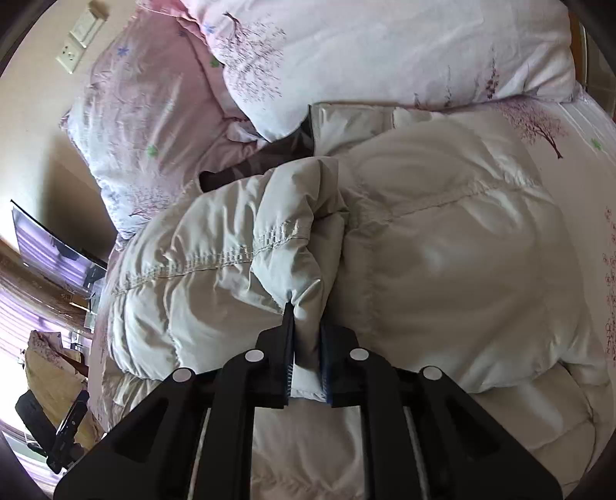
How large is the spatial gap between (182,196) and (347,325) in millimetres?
311

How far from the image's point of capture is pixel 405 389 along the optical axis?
6.3 centimetres

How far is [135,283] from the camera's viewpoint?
6.21 inches

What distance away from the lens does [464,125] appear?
0.427ft

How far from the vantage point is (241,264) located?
13.3 cm

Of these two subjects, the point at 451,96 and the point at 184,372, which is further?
the point at 451,96

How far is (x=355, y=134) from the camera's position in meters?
0.208

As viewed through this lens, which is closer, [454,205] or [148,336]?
[454,205]

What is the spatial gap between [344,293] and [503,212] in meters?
0.100

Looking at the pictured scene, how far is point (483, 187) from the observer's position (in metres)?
0.107

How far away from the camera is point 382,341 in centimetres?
10.0

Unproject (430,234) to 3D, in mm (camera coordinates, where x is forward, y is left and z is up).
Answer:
(110, -63, 8)

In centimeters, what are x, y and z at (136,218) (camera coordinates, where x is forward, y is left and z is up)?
(40.1, 36.2, 6.8)

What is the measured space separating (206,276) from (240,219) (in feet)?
0.139

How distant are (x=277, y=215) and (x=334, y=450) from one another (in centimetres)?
12.2

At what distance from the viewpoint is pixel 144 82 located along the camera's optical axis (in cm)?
22.9

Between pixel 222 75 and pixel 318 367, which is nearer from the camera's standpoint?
pixel 318 367

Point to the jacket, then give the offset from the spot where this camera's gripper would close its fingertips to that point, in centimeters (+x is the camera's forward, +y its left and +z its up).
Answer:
[231, 254], offset (0.6, 4.6, 3.4)
